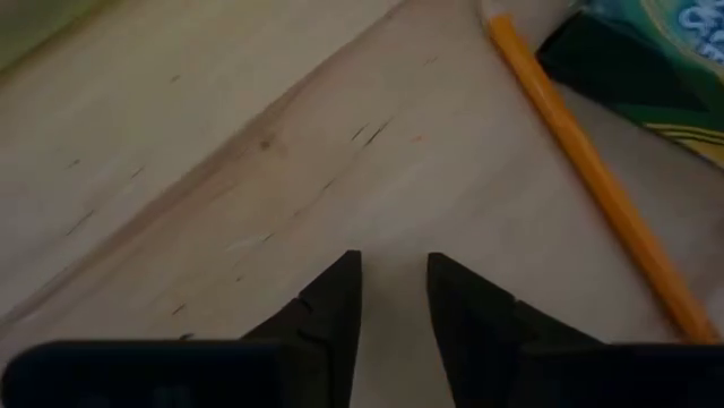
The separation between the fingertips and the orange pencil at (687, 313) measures 3.4 in.
